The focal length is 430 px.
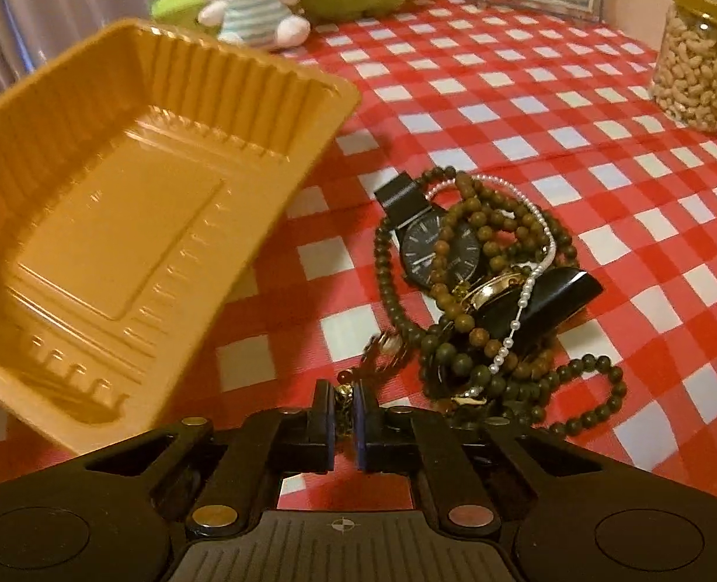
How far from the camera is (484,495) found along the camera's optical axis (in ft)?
0.203

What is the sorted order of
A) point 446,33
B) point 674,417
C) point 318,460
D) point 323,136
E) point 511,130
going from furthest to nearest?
1. point 446,33
2. point 511,130
3. point 323,136
4. point 674,417
5. point 318,460

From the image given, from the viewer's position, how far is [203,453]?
0.259 ft

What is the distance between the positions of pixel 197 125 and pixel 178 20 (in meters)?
0.258

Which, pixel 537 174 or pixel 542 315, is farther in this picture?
pixel 537 174

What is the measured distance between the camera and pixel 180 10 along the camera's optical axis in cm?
42.6

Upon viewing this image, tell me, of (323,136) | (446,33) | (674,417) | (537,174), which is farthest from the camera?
(446,33)

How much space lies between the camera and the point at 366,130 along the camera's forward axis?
332 mm

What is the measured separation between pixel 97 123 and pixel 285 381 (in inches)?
9.82

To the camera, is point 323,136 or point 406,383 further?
point 323,136

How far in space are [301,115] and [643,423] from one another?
0.921 feet

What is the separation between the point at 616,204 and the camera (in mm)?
262

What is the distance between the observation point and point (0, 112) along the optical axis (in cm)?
19.0

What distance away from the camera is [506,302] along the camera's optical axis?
0.583 ft

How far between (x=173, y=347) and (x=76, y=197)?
0.184m

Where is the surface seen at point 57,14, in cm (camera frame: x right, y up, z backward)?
(-99.2, 92.2, -96.9)

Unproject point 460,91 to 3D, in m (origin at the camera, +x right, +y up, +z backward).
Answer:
(0.095, 0.182, -0.364)

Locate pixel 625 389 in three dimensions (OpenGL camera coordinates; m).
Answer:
(0.129, -0.048, -0.178)

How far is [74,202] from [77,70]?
0.330 feet

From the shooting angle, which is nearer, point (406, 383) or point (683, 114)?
point (406, 383)

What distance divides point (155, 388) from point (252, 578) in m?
0.114

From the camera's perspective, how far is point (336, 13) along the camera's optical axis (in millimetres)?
484

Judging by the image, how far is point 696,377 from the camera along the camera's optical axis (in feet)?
0.584
